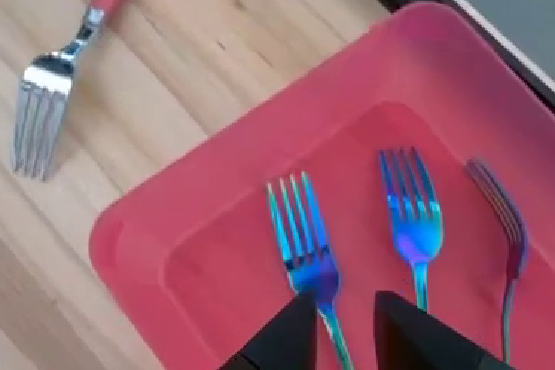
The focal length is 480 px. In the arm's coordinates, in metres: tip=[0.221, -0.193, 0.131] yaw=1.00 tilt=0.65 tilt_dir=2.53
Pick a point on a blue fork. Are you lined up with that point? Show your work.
Blue fork: at (311, 260)
Spot straight below the gripper: (319, 341)
Gap right in the picture ≈ -0.004 m
Gap up in the picture ≈ 0.039 m
Picture right, in the arm's axes = (cos(yaw), sin(yaw)) = (cos(1.00), sin(1.00)) = (0.540, 0.841)
Picture up, in the arm's axes = (-sin(yaw), cos(yaw)) = (-0.841, 0.540)
Move = gap right * picture right + gap up * picture up = -0.004 * (0.540, 0.841) + 0.039 * (-0.841, 0.540) = (-0.035, 0.018) m
New position = tip + move = (0.221, -0.193) + (-0.035, 0.018) = (0.186, -0.175) m
Distance to move = sqrt((-0.035)^2 + 0.018^2) = 0.039 m
Lined up (within 0.02 m)? 0.039 >= 0.02, so no
